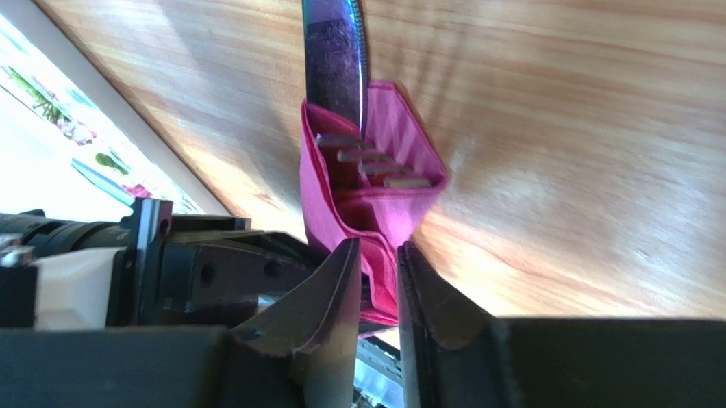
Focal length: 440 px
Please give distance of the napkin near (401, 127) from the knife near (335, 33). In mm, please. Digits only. 31
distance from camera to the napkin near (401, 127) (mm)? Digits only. 123
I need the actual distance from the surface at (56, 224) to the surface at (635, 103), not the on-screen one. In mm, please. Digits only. 224
